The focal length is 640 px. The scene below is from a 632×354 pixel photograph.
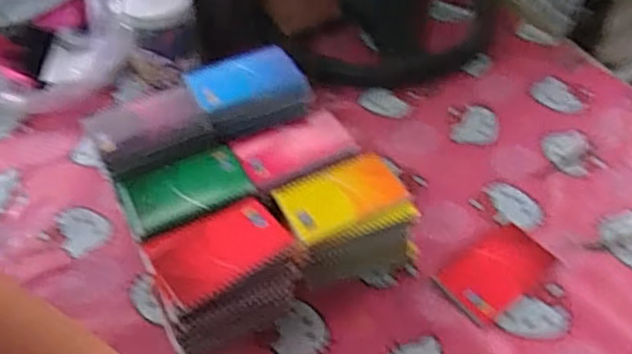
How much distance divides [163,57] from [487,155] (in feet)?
1.555

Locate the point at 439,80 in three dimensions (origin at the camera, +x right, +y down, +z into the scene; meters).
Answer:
(0.189, -0.148, 0.975)

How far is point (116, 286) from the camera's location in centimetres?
75.2

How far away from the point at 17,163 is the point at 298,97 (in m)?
0.426

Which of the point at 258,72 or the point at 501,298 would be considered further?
the point at 258,72

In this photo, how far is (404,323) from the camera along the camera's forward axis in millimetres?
702

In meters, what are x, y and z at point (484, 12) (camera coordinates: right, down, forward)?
(0.292, -0.285, 1.099)

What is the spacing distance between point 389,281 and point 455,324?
0.299ft

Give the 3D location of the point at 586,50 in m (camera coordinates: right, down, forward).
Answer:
(0.441, -0.207, 1.029)

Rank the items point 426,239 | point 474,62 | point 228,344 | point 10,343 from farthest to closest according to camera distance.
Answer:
point 474,62, point 426,239, point 228,344, point 10,343

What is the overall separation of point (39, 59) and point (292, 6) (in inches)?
15.77

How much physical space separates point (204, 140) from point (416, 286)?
1.001 feet

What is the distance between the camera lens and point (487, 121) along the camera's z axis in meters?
0.913

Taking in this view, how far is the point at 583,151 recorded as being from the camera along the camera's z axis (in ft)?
2.790

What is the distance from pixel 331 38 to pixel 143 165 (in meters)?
0.432

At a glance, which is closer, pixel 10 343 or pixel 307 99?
pixel 10 343

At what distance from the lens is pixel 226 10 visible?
1.004 metres

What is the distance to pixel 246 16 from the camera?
39.74 inches

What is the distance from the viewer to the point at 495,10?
3.625 feet

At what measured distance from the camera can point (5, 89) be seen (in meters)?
0.950

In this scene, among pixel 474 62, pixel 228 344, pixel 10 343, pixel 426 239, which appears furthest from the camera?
pixel 474 62

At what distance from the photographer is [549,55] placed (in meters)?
1.033

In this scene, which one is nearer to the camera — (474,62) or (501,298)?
(501,298)
